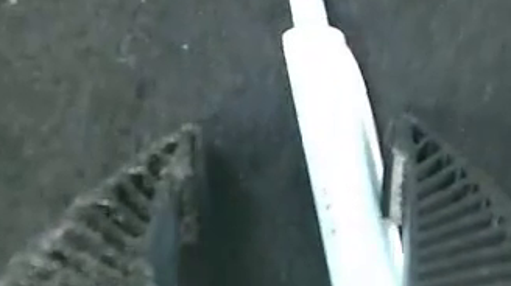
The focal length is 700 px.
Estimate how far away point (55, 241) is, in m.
0.096
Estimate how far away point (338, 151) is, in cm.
12.7
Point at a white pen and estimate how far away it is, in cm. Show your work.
Pixel: (337, 162)
Endpoints: (317, 212), (381, 199)
Size in the image = sqrt((381 - 317)**2 + (212 - 199)**2) = 65 px
Real size ~ 1.2 cm
Distance = focal length * real size / size in the image = 700 * 1.2 / 65 = 12.9 cm
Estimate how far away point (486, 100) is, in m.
0.132
